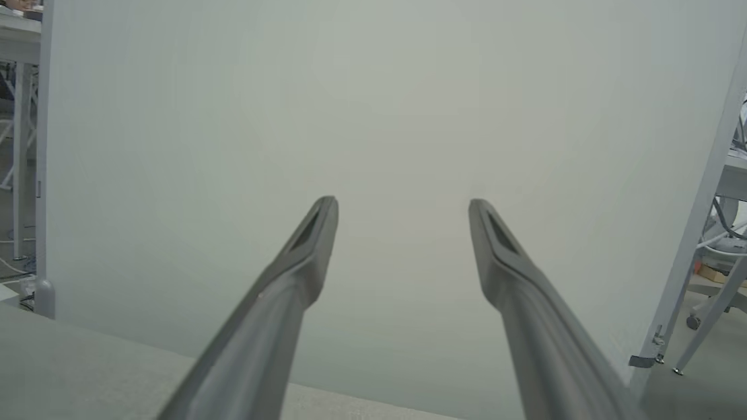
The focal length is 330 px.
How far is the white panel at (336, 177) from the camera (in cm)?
57.9
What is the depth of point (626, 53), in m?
0.485
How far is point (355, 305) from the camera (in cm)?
59.4
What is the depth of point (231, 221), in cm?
60.9
